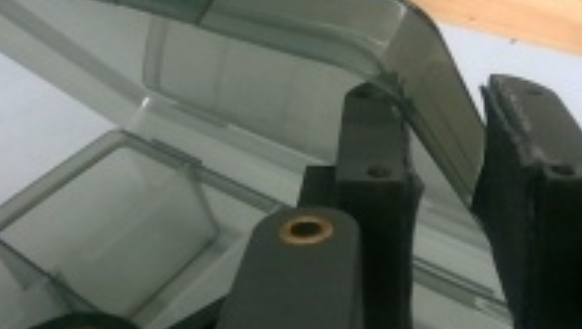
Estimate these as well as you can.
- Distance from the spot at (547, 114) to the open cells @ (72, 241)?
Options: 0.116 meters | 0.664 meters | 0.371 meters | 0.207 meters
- 0.207 meters
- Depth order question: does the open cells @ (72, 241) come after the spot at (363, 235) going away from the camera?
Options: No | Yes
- Yes
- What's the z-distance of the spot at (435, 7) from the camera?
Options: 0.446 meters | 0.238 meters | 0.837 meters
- 0.446 meters
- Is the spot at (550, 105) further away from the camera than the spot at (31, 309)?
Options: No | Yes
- No
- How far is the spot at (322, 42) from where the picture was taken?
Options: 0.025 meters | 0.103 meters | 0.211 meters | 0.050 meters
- 0.103 meters
